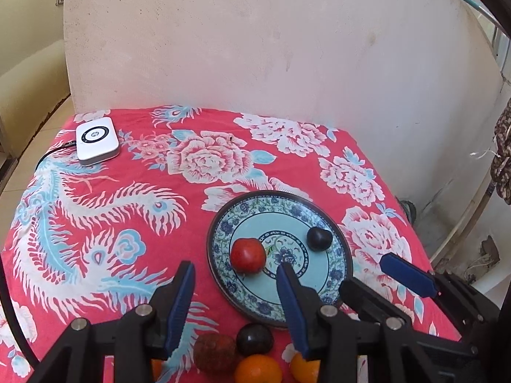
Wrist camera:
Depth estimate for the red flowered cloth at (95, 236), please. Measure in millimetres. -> 189
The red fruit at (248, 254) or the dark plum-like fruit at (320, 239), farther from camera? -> dark plum-like fruit
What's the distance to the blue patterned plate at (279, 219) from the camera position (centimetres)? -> 23.9
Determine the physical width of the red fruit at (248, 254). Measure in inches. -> 1.2
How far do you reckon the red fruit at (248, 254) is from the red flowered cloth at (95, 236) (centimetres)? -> 14.7
